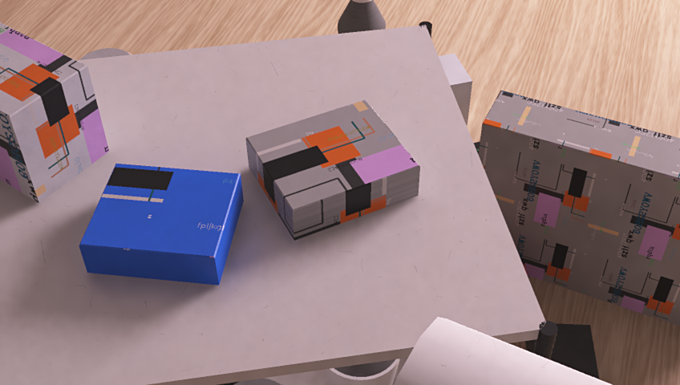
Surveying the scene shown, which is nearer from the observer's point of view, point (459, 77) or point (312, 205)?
point (312, 205)

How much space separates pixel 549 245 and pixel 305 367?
47.3cm

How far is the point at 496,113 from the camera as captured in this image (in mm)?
858

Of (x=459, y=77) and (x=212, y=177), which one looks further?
(x=459, y=77)

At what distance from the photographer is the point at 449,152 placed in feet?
2.044

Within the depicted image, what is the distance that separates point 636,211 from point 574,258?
97 mm

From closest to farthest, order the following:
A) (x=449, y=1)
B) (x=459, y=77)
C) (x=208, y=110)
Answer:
(x=208, y=110) → (x=459, y=77) → (x=449, y=1)

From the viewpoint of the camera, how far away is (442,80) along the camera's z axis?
0.681 m

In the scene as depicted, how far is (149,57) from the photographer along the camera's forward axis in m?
0.706

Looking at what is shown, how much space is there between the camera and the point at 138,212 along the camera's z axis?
548 mm

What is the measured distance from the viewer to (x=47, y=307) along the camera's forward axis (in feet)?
1.738

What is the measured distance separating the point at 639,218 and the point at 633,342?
0.137 m

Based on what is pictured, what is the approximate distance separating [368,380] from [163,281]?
274 millimetres

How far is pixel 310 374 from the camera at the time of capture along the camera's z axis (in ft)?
2.828

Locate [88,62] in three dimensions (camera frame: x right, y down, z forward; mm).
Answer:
(-196, -102, 702)

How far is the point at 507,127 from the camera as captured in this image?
0.844 metres

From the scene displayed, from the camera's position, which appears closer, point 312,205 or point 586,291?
point 312,205

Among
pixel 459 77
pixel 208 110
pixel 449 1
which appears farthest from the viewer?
pixel 449 1

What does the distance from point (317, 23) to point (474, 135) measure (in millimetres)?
320

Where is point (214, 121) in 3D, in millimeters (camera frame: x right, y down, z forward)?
(-91, -51, 649)

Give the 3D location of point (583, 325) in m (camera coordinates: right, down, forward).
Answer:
(0.236, 0.129, 0.873)

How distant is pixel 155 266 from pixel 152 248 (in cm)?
1.4

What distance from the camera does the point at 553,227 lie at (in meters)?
0.896
